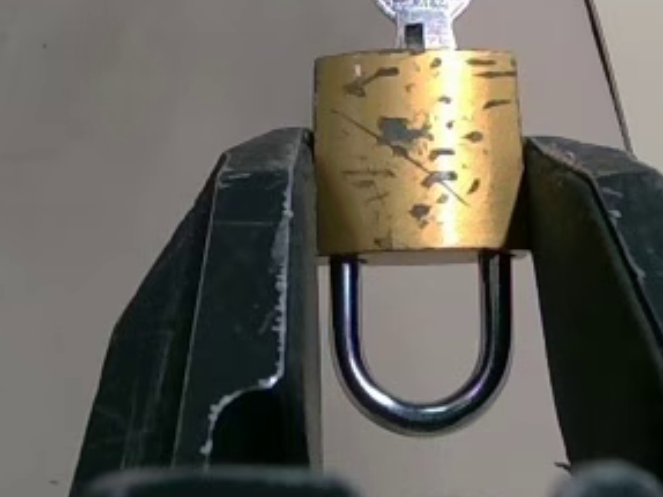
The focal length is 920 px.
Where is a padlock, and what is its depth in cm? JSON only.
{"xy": [419, 142], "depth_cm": 9.6}
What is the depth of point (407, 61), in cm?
10.0
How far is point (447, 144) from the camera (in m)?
0.096
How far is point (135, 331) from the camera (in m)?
0.069
